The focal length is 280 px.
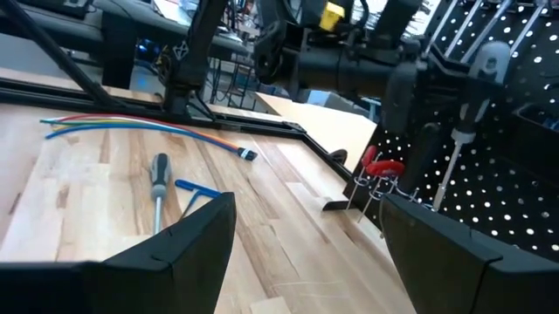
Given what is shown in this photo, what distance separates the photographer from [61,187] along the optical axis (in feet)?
1.21

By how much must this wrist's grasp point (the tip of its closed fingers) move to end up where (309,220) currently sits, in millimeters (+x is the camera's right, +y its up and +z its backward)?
(36, -89, -387)

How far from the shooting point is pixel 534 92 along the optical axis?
0.34m

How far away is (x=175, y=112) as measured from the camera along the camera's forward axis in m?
0.66

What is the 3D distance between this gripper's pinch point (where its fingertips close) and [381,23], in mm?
252

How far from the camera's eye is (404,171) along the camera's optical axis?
16.59 inches

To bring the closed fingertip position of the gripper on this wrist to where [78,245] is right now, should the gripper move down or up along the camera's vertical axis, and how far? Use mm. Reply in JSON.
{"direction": "down", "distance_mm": 76}

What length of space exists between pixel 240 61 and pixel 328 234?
771 mm

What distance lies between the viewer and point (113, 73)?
88.8 centimetres

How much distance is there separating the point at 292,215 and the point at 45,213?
0.34m

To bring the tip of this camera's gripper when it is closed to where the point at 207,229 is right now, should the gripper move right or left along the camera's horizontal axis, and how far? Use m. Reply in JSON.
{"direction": "left", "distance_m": 0.031}

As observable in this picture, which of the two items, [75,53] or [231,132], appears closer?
[231,132]

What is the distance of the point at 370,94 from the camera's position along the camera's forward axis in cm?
31.5

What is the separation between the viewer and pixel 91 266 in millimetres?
37

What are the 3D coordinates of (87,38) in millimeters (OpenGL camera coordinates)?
(-572, 352, -816)

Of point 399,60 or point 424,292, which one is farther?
point 399,60

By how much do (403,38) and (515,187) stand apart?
233mm

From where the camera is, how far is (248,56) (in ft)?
3.40

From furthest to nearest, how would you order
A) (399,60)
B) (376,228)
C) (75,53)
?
1. (75,53)
2. (376,228)
3. (399,60)

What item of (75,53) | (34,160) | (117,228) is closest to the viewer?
(117,228)

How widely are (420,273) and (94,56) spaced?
1041mm

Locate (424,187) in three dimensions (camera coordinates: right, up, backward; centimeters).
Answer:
(21.5, -4.5, -42.9)

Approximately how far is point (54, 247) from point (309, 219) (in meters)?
0.35

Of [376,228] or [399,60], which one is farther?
[376,228]

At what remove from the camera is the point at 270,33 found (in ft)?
1.18

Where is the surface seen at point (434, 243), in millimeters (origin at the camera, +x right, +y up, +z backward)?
(40, -22, -73)

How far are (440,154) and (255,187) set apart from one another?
31.4cm
